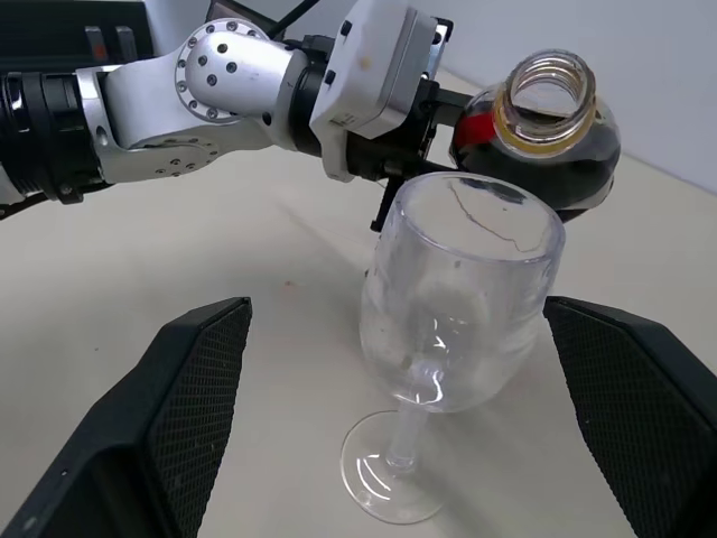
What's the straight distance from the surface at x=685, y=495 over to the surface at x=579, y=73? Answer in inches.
6.2
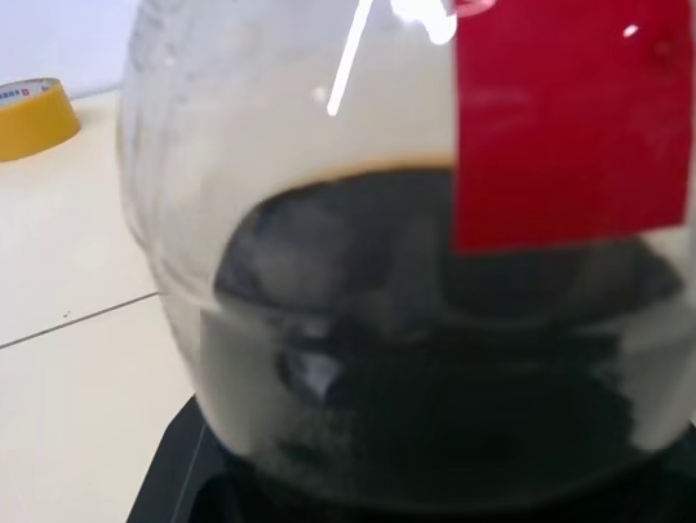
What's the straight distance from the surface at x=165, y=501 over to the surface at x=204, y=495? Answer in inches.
0.2
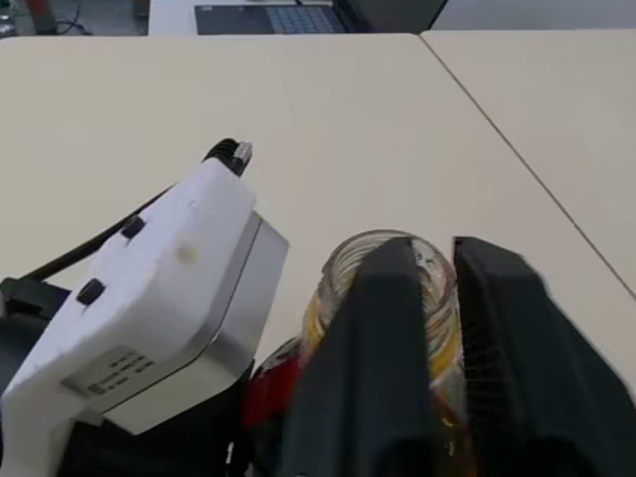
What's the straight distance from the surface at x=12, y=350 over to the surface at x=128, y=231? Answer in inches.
2.1
